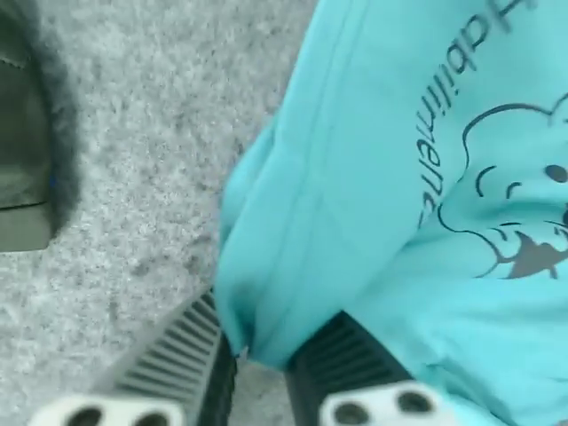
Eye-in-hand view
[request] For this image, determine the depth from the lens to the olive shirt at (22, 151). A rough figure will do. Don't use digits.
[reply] sixteen centimetres
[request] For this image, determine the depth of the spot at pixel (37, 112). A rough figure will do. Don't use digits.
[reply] sixteen centimetres
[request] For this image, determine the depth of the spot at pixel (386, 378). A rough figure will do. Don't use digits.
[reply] eight centimetres
